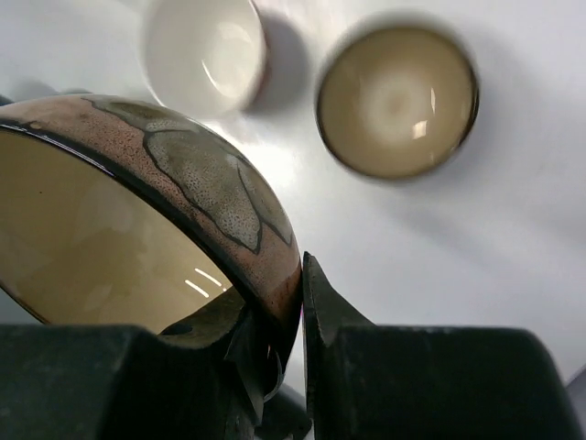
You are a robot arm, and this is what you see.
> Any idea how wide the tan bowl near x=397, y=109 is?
around 11 centimetres
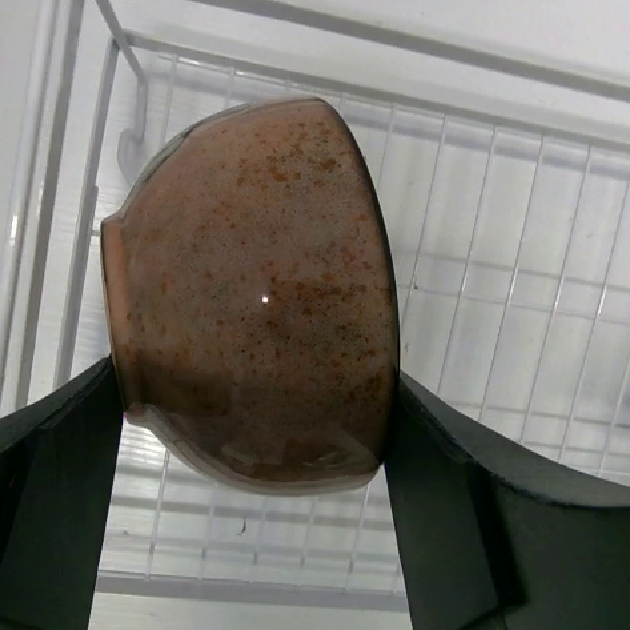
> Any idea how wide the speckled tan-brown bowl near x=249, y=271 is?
around 7 centimetres
